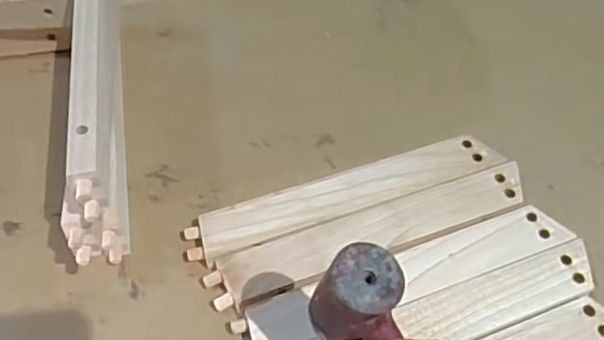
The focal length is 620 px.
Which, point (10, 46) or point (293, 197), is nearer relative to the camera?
point (293, 197)

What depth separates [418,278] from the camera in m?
0.502

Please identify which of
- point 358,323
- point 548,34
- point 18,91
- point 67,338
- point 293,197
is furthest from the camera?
point 548,34

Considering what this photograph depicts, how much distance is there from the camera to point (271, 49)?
0.678 m

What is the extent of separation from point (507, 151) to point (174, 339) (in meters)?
0.359

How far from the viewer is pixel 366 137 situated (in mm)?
624

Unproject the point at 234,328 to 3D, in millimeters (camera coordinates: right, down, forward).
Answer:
(-53, 125, 487)

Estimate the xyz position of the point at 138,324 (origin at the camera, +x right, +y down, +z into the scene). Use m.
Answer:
(-0.132, 0.125, 0.499)

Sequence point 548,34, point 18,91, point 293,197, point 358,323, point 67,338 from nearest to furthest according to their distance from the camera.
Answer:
point 358,323 → point 67,338 → point 293,197 → point 18,91 → point 548,34

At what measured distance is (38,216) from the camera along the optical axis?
54.6 cm

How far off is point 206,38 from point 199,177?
18.6cm

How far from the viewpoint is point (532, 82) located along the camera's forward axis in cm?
67.9

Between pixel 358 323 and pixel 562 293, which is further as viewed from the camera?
pixel 562 293

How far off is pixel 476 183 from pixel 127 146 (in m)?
0.329

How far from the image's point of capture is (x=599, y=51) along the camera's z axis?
0.697 metres

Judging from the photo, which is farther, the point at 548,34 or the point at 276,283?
the point at 548,34

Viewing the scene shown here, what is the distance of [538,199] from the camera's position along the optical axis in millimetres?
575

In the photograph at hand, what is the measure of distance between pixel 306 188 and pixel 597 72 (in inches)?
14.35

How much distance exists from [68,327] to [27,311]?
3.6 centimetres

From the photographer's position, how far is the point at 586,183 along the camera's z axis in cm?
58.1

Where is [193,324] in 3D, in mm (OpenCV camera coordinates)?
(-87, 125, 499)

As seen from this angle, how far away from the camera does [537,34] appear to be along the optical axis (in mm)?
720

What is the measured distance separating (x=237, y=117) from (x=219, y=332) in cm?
22.6
